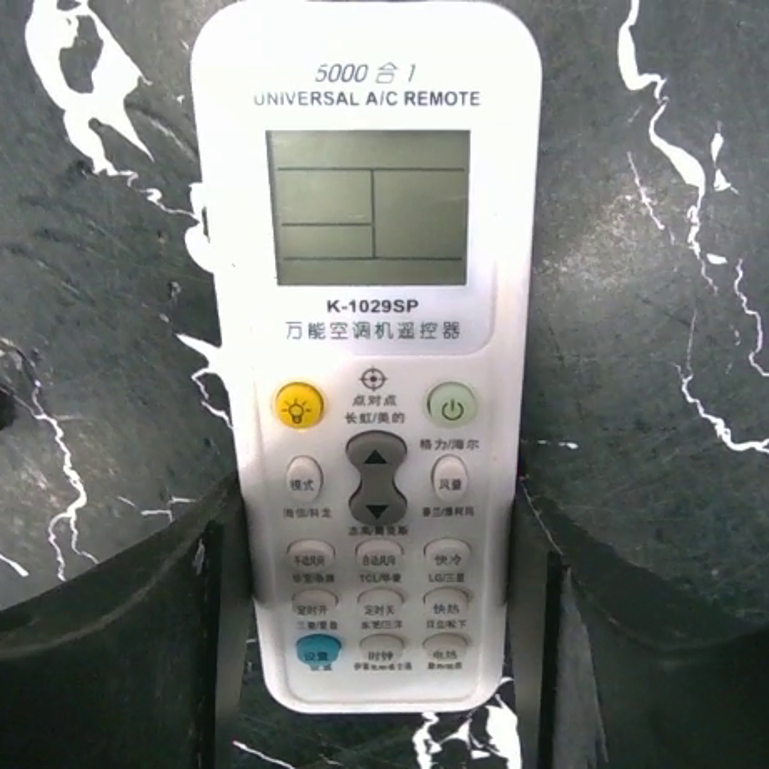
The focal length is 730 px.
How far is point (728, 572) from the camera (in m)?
0.166
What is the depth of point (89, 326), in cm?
13.7
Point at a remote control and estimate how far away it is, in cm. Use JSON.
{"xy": [366, 100], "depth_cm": 10.0}
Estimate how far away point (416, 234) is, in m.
0.107
